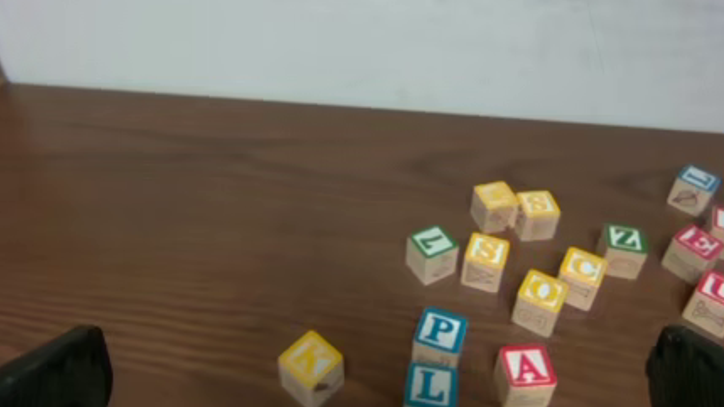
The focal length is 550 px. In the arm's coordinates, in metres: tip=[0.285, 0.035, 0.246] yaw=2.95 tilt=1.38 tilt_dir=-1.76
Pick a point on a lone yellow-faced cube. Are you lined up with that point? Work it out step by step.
Lone yellow-faced cube: at (313, 365)
Going straight down, the gripper lands: below the picture
Error right in the picture ≈ -0.032 m
Error up in the picture ≈ 0.140 m
Picture right, in the arm's axes = (cos(yaw), sin(yaw)) = (cos(2.95), sin(2.95)) = (-0.982, 0.190)
Picture up, in the arm's axes = (-sin(yaw), cos(yaw)) = (-0.190, -0.982)
Move = error right · picture right + error up · picture up = -0.032 · (-0.982, 0.190) + 0.140 · (-0.190, -0.982) = (0.005, -0.144) m
New position = tip + move = (0.285, 0.035) + (0.005, -0.144) = (0.290, -0.109) m
Length of the move = √(0.005² + (-0.144)²) = 0.144 m
Lined up (within 0.02 m)? 0.144 ≥ 0.02, so no
